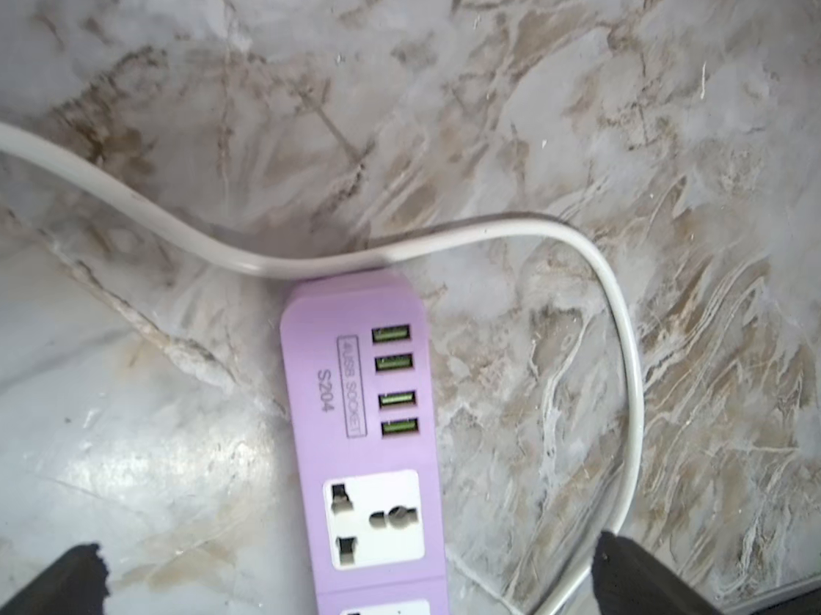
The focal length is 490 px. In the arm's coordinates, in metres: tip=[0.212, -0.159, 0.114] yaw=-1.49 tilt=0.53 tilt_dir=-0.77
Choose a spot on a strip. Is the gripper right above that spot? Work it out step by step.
Strip: at (365, 478)
Going straight down, the gripper lands at: (242, 395)
Gap right in the picture: about 0.034 m
Gap up in the picture: about -0.022 m
Picture right, in the arm's axes = (cos(yaw), sin(yaw)) = (cos(-1.49), sin(-1.49)) = (0.081, -0.997)
Picture up, in the arm's axes = (-sin(yaw), cos(yaw)) = (0.997, 0.081)
Move = gap right * picture right + gap up * picture up = 0.034 * (0.081, -0.997) + (-0.022) * (0.997, 0.081) = (-0.019, -0.036) m
Goal = tip + move = (0.212, -0.159) + (-0.019, -0.036) = (0.193, -0.195) m
Distance to move = sqrt((-0.019)^2 + (-0.036)^2) = 0.041 m
Lined up (within 0.02 m)? 0.041 >= 0.02, so no
